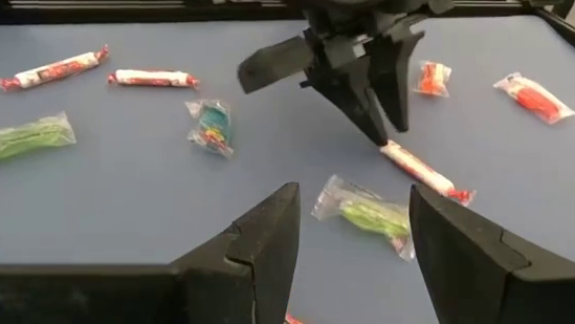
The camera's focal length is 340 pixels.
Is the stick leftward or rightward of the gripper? Right.
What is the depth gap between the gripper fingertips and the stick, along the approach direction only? 135mm.
